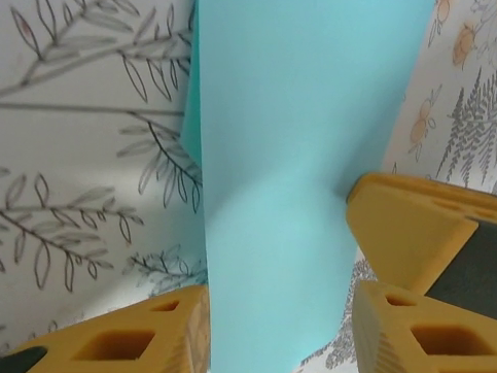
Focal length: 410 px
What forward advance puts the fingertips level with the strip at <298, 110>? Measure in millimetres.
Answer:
39
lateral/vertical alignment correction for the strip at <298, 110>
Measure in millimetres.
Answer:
right: 5 and up: 33
